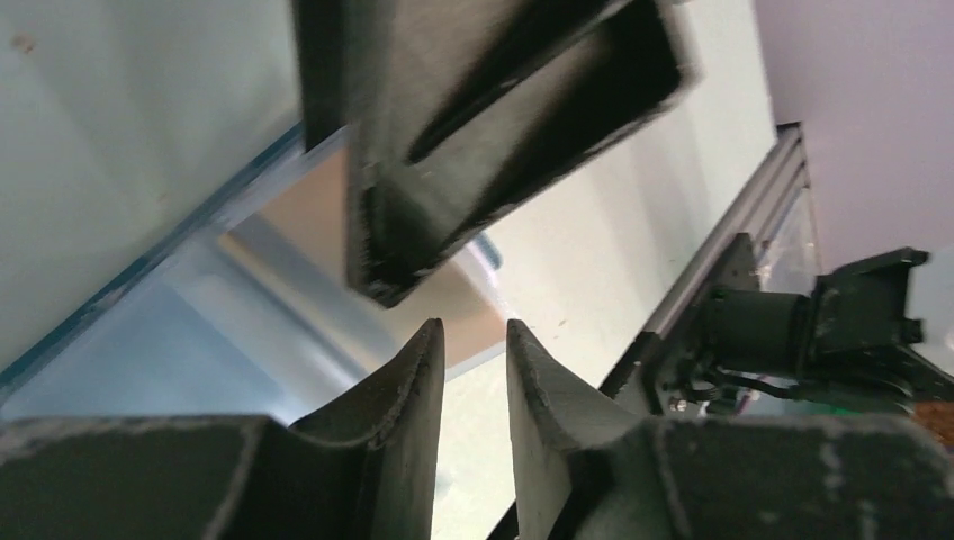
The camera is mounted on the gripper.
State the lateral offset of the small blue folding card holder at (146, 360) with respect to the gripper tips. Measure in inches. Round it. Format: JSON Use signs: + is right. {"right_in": -4}
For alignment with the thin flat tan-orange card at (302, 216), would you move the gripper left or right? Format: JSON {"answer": "left"}
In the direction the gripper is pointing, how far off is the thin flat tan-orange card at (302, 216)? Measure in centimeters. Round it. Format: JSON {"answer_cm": 3}
